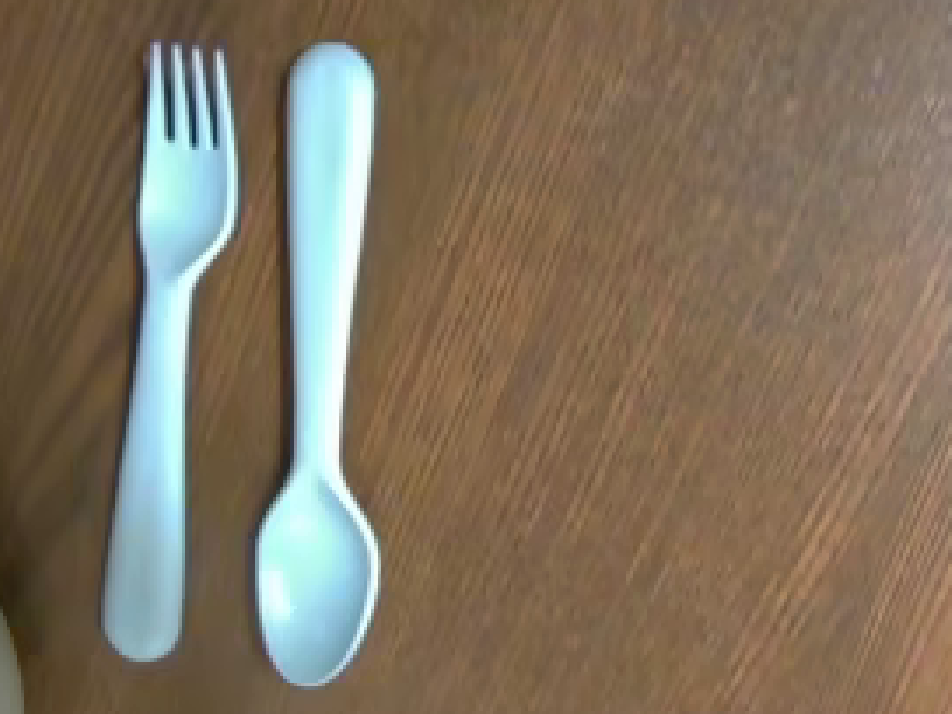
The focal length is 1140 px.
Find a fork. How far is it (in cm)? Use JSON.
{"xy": [187, 211], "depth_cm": 28.7}
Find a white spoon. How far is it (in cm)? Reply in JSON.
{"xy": [316, 561], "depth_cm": 29.6}
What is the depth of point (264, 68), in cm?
28.5
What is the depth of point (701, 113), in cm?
27.3
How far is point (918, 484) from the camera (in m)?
0.280
